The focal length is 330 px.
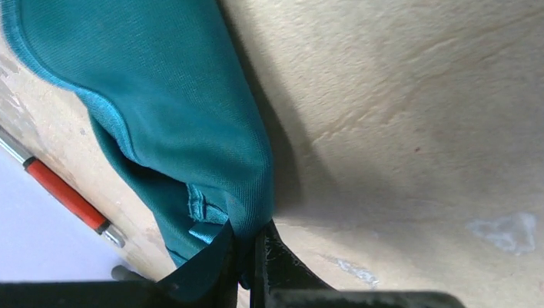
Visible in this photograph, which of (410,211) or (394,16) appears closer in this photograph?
(394,16)

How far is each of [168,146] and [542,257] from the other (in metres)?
0.12

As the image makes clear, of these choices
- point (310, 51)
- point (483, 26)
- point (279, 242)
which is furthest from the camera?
point (279, 242)

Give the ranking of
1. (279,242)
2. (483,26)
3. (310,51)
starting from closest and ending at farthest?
(483,26)
(310,51)
(279,242)

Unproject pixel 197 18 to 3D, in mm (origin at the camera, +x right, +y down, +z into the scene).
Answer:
(-21, -38, 93)

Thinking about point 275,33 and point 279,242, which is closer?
point 275,33

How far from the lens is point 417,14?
68mm

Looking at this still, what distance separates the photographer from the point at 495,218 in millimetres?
89

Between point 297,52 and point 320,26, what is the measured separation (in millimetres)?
10

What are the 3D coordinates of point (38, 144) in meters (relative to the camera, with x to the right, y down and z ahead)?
(-0.220, -0.009, 0.307)

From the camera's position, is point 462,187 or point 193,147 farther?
point 193,147

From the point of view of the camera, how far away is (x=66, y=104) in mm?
202

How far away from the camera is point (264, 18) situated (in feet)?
0.29

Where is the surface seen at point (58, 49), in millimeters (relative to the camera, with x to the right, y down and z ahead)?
(-81, -39, 125)

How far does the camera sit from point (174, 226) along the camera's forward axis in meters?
0.16

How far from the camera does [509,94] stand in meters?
0.07

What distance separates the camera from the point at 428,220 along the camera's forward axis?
0.10m

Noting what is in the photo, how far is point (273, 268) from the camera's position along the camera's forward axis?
8.8cm

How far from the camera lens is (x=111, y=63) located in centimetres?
11.9

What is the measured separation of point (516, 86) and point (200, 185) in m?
0.11

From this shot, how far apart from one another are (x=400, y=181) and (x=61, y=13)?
0.414ft

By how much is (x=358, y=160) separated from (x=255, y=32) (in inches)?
1.89

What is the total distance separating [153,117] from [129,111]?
1.5 centimetres
